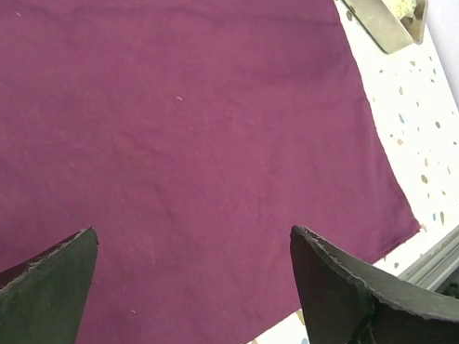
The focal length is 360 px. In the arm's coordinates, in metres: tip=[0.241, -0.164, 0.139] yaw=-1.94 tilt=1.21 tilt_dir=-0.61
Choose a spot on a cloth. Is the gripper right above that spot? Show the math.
Cloth: at (163, 97)
Spot straight below the gripper: (100, 251)
Offset right in the picture: about 0.042 m
Offset up in the picture: about 0.131 m
Picture right, in the arm's axes = (cos(yaw), sin(yaw)) = (cos(-1.94), sin(-1.94)) = (-0.361, -0.933)
Picture up, in the arm's axes = (-sin(yaw), cos(yaw)) = (0.933, -0.361)
Move = offset right * picture right + offset up * picture up = 0.042 * (-0.361, -0.933) + 0.131 * (0.933, -0.361) = (0.107, -0.086) m
Target = tip + move = (0.241, -0.164) + (0.107, -0.086) = (0.348, -0.250) m
Length of the move = sqrt(0.107^2 + (-0.086)^2) = 0.137 m
Lined up (within 0.02 m)? 0.137 >= 0.02, so no
